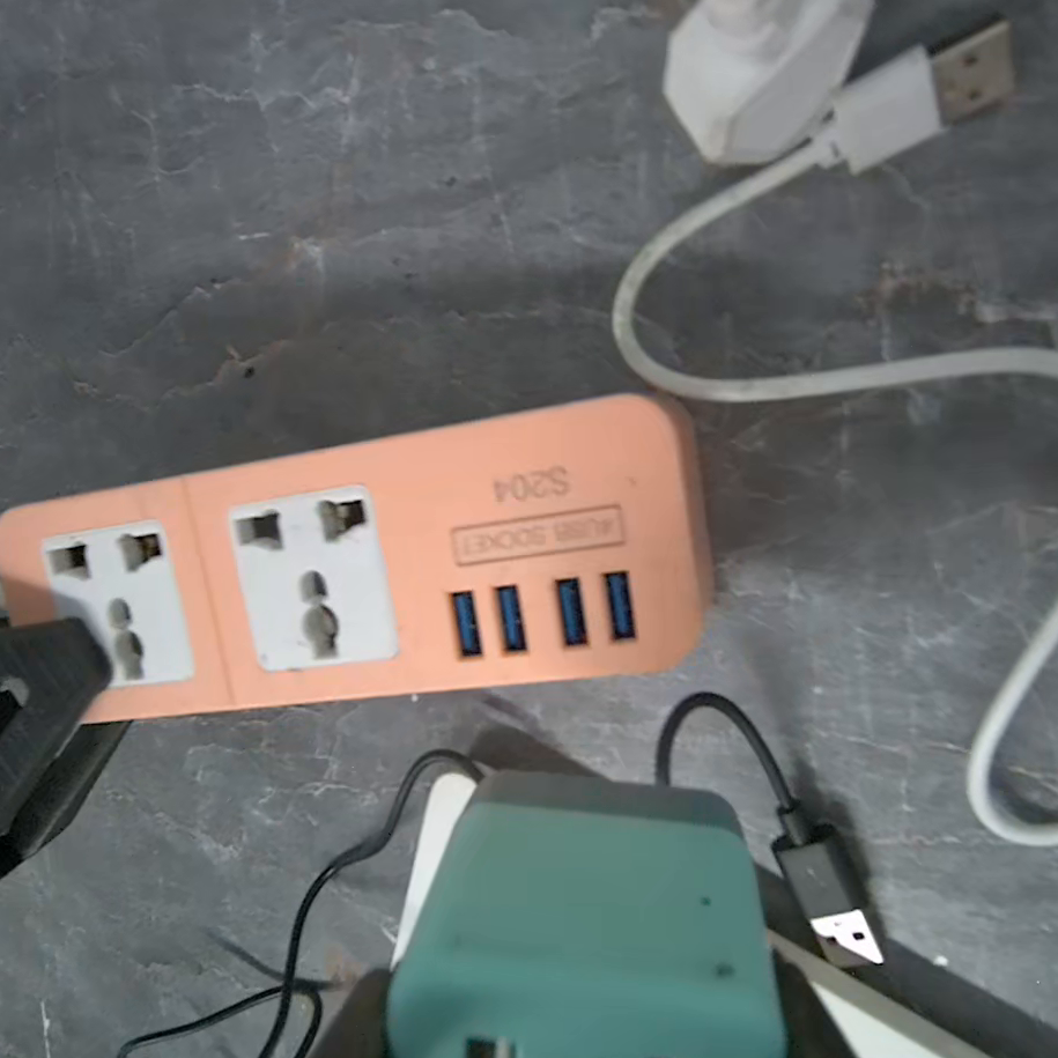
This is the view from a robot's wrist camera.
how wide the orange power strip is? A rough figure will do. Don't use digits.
five centimetres
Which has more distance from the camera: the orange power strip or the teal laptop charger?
the orange power strip
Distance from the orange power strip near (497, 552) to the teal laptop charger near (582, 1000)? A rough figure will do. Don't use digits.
nine centimetres
